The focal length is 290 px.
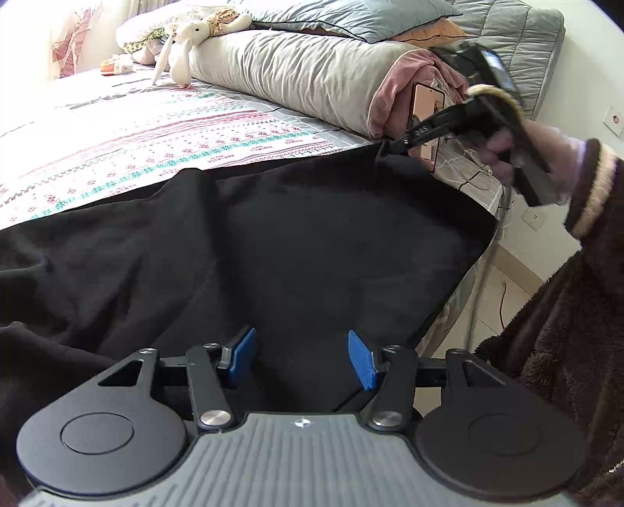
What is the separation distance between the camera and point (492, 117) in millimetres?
204

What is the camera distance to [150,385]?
0.228ft

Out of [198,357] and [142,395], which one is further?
[198,357]

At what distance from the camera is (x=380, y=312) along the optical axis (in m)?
0.203

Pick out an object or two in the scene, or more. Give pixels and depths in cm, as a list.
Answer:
- patterned bedsheet [156, 133]: 38.3 cm
- plush rabbit [183, 43]: 56.7 cm

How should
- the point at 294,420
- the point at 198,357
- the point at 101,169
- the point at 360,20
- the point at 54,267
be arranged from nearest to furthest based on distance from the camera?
1. the point at 294,420
2. the point at 198,357
3. the point at 54,267
4. the point at 101,169
5. the point at 360,20

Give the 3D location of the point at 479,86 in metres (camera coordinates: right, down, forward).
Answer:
(0.150, -0.154, 0.179)

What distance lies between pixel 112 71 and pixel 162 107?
736mm

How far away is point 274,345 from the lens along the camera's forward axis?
0.173 metres

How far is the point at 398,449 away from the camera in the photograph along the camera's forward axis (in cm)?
5.0

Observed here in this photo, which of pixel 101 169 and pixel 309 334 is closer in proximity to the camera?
pixel 309 334

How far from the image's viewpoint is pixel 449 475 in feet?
0.129

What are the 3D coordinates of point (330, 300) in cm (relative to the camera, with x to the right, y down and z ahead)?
(1.9, 2.4, 20.7)

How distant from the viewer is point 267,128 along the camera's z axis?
0.465m

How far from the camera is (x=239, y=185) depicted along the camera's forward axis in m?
0.290

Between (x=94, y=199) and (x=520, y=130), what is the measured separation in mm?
419

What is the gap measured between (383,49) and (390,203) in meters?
0.337

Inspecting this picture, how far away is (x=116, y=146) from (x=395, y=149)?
38.4 centimetres
